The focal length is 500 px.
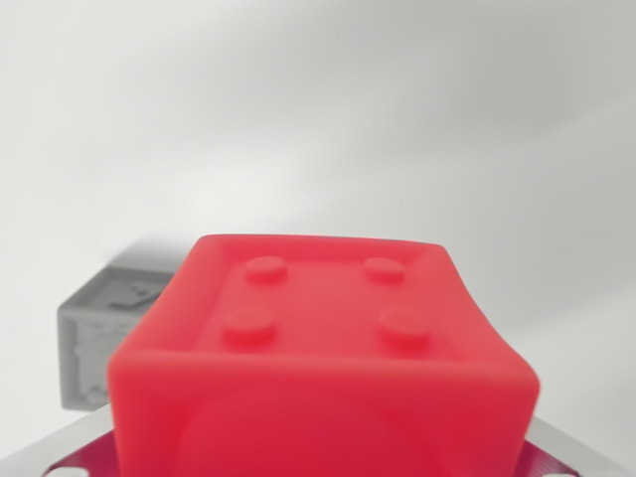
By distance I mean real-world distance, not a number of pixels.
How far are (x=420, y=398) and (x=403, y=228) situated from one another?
0.21 metres

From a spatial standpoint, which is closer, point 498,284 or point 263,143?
point 263,143

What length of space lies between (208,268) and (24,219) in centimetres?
22.8

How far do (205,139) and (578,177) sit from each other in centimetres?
19.3

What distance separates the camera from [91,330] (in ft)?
0.76

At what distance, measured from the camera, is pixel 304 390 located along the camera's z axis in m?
0.07

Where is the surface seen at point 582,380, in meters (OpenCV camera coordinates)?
(0.150, 0.082, 0.296)

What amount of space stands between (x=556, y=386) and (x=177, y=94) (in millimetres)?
265

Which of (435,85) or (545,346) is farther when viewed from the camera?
(545,346)

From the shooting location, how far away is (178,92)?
0.820ft

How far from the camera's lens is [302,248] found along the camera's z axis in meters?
0.10

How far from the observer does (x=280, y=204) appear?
0.27m

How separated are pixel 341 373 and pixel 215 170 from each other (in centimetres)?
21.1

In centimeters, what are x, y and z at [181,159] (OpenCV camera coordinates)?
(-7.4, -4.1, 25.9)

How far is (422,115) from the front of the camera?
9.94 inches

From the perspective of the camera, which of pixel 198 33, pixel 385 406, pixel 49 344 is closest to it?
pixel 385 406

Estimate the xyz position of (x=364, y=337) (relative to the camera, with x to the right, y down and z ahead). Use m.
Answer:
(0.006, 0.014, 0.072)

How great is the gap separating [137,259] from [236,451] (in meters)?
0.23

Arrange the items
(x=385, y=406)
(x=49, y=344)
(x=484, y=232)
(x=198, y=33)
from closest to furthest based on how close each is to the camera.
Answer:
1. (x=385, y=406)
2. (x=198, y=33)
3. (x=484, y=232)
4. (x=49, y=344)

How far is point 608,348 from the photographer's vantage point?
28.9 centimetres

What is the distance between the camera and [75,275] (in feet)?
0.92

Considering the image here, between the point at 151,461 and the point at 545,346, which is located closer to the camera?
the point at 151,461

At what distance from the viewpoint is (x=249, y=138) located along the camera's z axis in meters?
0.26
